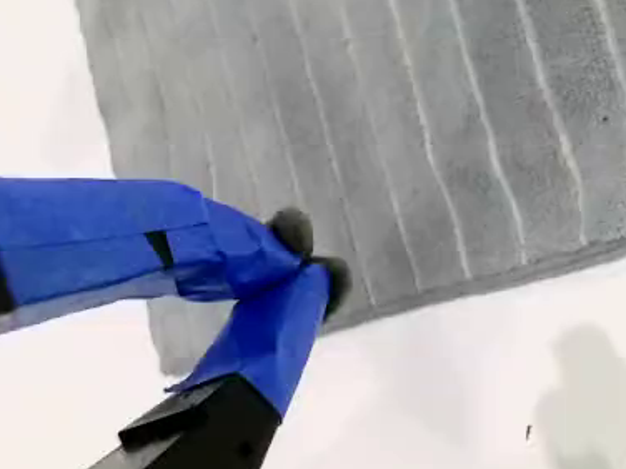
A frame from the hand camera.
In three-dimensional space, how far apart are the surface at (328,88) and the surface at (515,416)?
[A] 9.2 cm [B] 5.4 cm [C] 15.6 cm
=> C
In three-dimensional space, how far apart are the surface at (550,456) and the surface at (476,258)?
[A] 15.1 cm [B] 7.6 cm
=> B
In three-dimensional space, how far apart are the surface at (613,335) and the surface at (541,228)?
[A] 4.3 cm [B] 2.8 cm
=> A
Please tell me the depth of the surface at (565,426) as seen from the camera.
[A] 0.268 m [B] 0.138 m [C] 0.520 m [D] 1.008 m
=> A
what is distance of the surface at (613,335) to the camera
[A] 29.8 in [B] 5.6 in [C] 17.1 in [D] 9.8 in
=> D
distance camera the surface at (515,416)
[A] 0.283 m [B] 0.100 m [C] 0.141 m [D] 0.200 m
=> A
